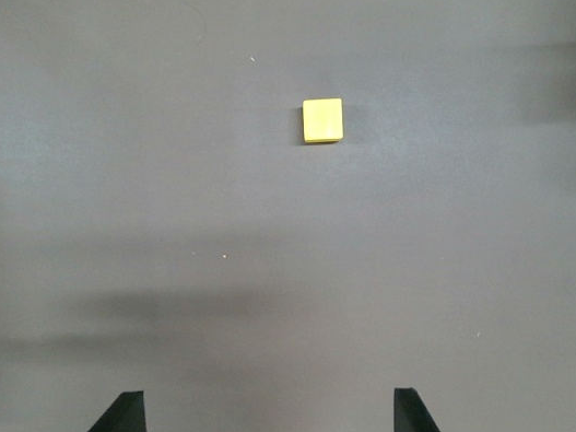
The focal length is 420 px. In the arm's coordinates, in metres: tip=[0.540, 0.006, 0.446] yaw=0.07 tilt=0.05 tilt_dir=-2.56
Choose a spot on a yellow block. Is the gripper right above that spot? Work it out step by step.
Yellow block: at (322, 115)
Where the gripper would land: (300, 241)
Gap right in the image ≈ 0.033 m
Gap up in the image ≈ 0.167 m
Image right, in the arm's axes = (cos(yaw), sin(yaw)) = (cos(0.07), sin(0.07)) = (0.998, 0.070)
Image up, in the arm's axes = (-sin(yaw), cos(yaw)) = (-0.070, 0.998)
Move = gap right * image right + gap up * image up = 0.033 * (0.998, 0.070) + 0.167 * (-0.070, 0.998) = (0.021, 0.169) m
Target = tip + move = (0.540, 0.006) + (0.021, 0.169) = (0.561, 0.175) m
Distance to move = sqrt(0.021^2 + 0.169^2) = 0.170 m
Lined up (within 0.02 m)? 0.170 >= 0.02, so no
